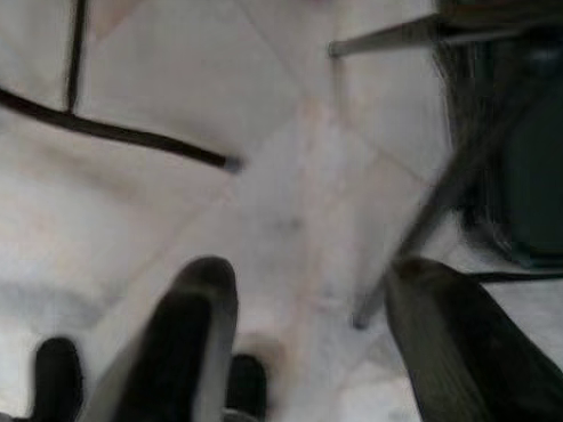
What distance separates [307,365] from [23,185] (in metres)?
0.507

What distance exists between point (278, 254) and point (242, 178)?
125 mm

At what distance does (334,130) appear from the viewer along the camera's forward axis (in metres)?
0.695

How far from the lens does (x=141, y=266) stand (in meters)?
0.672

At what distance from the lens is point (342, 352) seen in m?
0.643

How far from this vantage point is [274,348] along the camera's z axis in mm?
648

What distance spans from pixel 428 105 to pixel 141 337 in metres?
0.693

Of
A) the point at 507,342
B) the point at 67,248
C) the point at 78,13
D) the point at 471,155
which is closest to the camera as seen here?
the point at 507,342

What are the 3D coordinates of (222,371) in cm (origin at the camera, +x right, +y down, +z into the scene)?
(-1.0, 2.7, 7.6)

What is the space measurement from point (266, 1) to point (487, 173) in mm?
547

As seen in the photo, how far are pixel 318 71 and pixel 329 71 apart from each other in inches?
0.68

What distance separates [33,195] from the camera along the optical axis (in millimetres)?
700

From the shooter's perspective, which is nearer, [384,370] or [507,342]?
[507,342]

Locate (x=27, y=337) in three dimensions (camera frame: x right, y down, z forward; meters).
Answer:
(-0.369, 0.184, 0.663)

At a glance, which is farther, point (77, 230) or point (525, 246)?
point (77, 230)

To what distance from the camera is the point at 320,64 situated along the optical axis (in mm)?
711

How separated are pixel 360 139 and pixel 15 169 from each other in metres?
0.531

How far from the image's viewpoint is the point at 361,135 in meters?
0.692

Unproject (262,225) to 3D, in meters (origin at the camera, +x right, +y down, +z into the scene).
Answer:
(-0.028, 0.021, 0.677)

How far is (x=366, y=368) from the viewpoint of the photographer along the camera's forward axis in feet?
2.091

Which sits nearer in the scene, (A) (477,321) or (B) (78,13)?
(A) (477,321)

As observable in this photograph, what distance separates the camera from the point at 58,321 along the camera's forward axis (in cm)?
66.4

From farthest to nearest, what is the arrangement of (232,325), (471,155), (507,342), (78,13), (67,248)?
1. (67,248)
2. (78,13)
3. (471,155)
4. (232,325)
5. (507,342)
